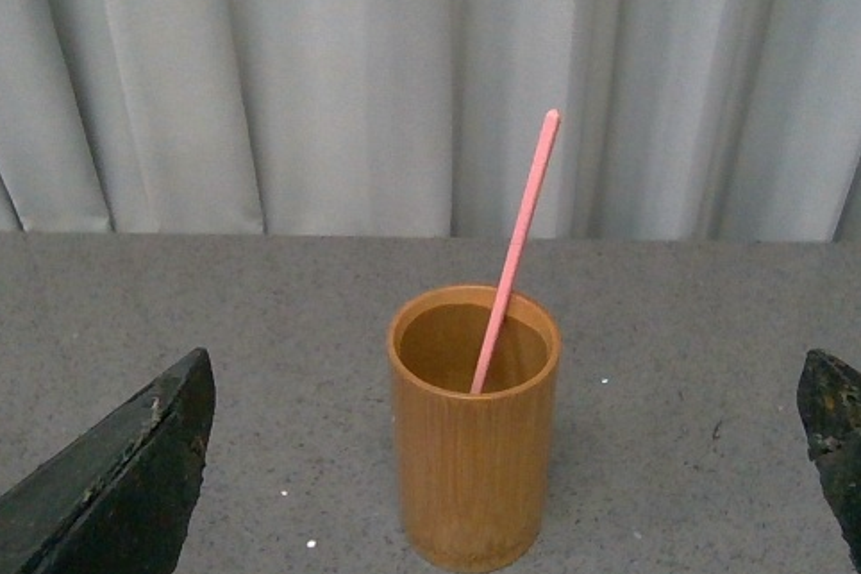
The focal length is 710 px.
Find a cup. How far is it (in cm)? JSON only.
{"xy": [472, 451], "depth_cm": 32.3}
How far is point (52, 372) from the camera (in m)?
0.497
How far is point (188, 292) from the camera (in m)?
0.575
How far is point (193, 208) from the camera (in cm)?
63.6
